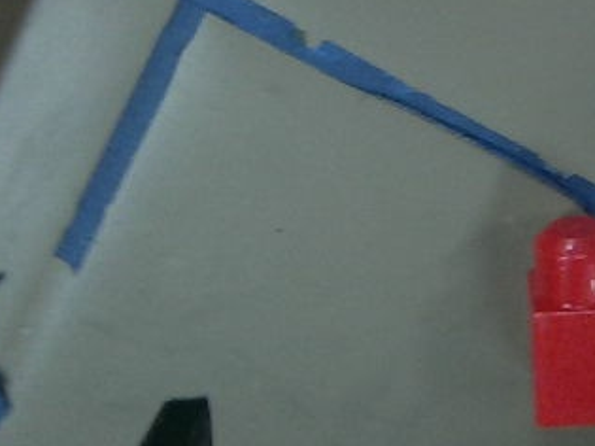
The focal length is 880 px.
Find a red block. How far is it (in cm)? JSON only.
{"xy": [584, 307], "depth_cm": 25.3}
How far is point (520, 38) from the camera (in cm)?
26.8
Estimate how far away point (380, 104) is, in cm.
27.5
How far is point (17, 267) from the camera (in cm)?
29.4
